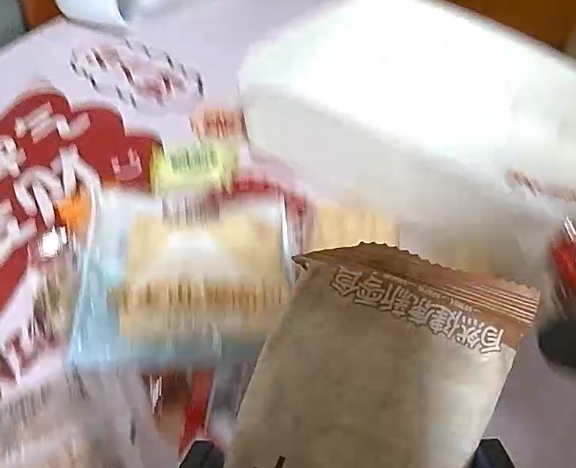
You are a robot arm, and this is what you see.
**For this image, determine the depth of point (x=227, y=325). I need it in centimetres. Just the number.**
27.1

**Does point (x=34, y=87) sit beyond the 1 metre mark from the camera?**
nope

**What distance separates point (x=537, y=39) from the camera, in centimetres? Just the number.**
161.3

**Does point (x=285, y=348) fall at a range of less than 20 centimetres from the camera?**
yep

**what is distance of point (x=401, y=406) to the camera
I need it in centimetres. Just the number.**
9.1

